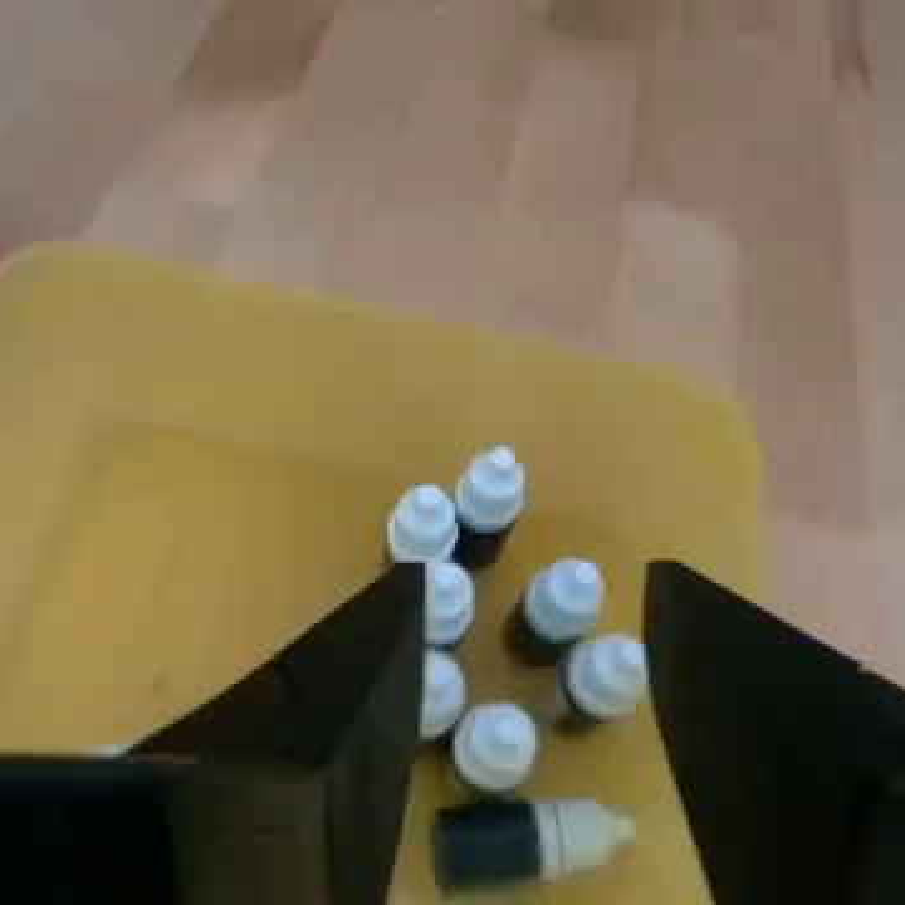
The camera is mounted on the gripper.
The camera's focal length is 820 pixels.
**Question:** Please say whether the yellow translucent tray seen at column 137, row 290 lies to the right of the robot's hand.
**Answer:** No.

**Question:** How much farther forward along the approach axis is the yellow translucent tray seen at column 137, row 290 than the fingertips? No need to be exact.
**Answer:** About 0.12 metres.

